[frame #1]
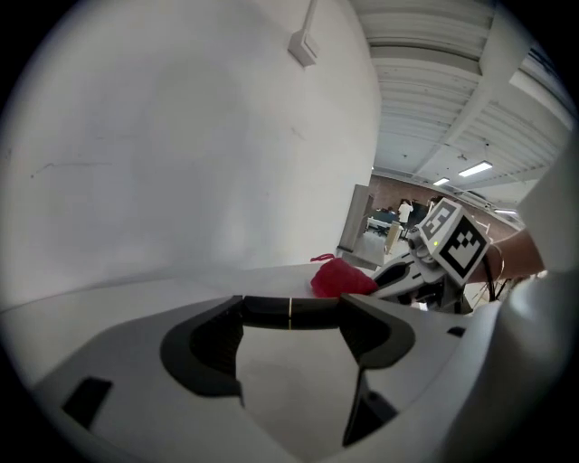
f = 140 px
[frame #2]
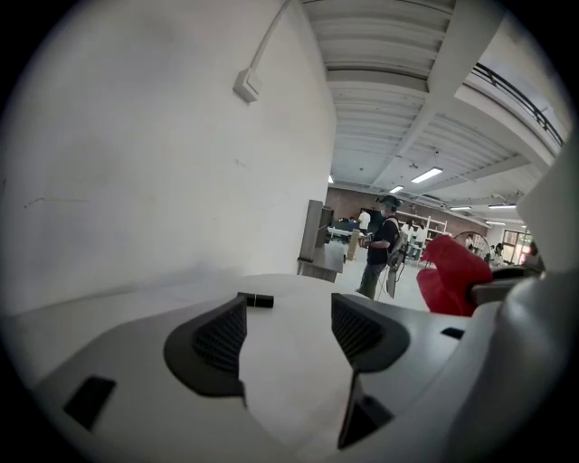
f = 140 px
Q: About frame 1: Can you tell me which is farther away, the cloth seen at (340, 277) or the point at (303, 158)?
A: point at (303, 158)
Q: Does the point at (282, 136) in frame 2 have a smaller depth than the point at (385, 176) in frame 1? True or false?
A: True.
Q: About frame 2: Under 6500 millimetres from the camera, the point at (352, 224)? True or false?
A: True.
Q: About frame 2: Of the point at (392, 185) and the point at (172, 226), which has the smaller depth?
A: point at (172, 226)
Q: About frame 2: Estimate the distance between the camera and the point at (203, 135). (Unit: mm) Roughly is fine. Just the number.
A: 273
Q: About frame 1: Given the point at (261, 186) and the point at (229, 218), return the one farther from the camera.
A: point at (261, 186)
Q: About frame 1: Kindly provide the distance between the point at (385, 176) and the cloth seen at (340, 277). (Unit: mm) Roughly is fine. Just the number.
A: 5764
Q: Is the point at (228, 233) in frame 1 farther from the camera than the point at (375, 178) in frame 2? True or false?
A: False.
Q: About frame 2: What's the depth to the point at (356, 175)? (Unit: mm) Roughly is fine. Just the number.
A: 3918
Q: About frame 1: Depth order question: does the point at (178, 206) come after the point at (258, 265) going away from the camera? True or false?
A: False.
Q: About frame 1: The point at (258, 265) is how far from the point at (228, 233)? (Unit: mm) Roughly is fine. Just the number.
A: 165
